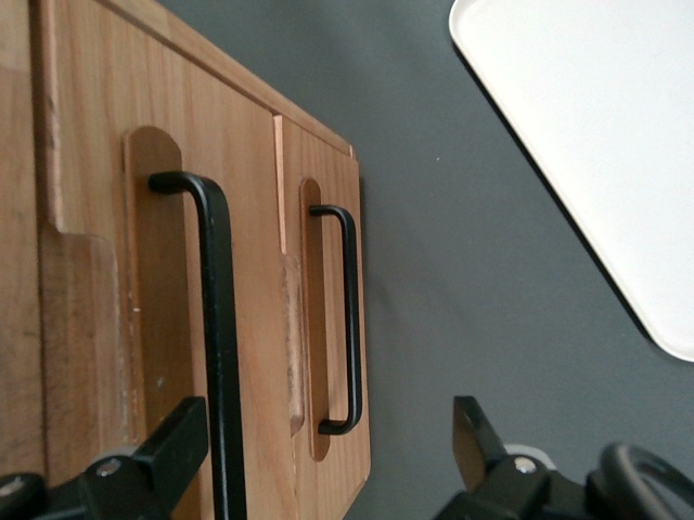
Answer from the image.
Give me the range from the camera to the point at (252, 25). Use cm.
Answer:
It's roughly 48 cm from the lens.
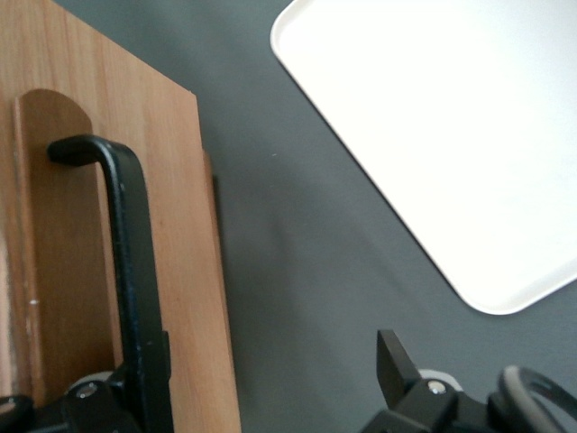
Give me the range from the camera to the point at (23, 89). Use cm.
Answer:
It's roughly 14 cm from the lens.
